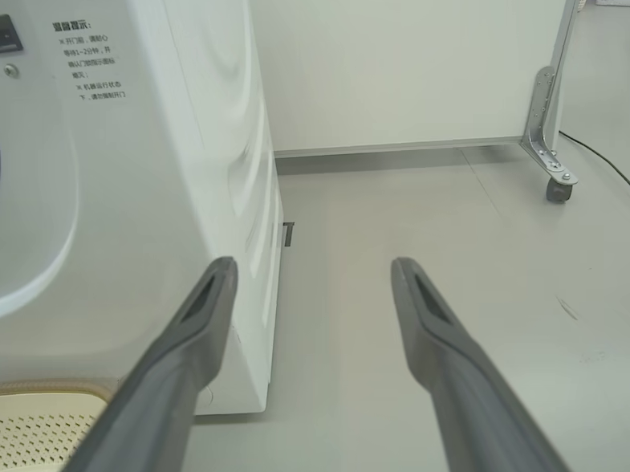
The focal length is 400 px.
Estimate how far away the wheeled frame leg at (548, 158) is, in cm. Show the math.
Physical size ≈ 24.2 cm
Edge pixels: (533, 87), (557, 202)
Apparent size = sqrt((557 - 533)^2 + (202 - 87)^2) = 117 px
Distance = focal length * physical size / apparent size = 400 * 24.2 / 117 = 82.7 cm
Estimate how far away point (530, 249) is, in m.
0.688
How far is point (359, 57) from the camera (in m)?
0.769
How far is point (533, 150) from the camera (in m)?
0.839
